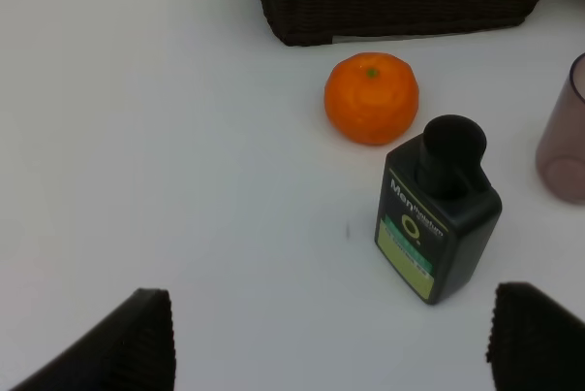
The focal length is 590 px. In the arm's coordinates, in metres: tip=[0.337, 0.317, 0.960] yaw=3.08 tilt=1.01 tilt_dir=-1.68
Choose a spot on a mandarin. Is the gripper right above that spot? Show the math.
Mandarin: pixel (370, 97)
Going straight down, the gripper lands: below the image
Offset right in the image ≈ 0.055 m
Offset up in the image ≈ 0.240 m
Image right, in the arm's axes = (cos(yaw), sin(yaw)) = (cos(3.08), sin(3.08)) = (-0.998, 0.062)
Image up, in the arm's axes = (-sin(yaw), cos(yaw)) = (-0.062, -0.998)
Move = offset right * image right + offset up * image up = 0.055 * (-0.998, 0.062) + 0.240 * (-0.062, -0.998) = (-0.070, -0.236) m
New position = tip + move = (0.337, 0.317) + (-0.070, -0.236) = (0.267, 0.081) m
Distance to move = sqrt((-0.070)^2 + (-0.236)^2) = 0.246 m
Lined up (within 0.02 m)? 0.246 >= 0.02, so no
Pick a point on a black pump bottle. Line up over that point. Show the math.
Black pump bottle: pixel (436, 216)
Going straight down, the gripper lands: below the image
Offset right in the image ≈ 0.074 m
Offset up in the image ≈ 0.110 m
Image right, in the arm's axes = (cos(yaw), sin(yaw)) = (cos(3.08), sin(3.08)) = (-0.998, 0.062)
Image up, in the arm's axes = (-sin(yaw), cos(yaw)) = (-0.062, -0.998)
Move = offset right * image right + offset up * image up = 0.074 * (-0.998, 0.062) + 0.110 * (-0.062, -0.998) = (-0.081, -0.105) m
New position = tip + move = (0.337, 0.317) + (-0.081, -0.105) = (0.256, 0.212) m
Distance to move = sqrt((-0.081)^2 + (-0.105)^2) = 0.133 m
Lined up already (within 0.02 m)? 0.133 >= 0.02, so no
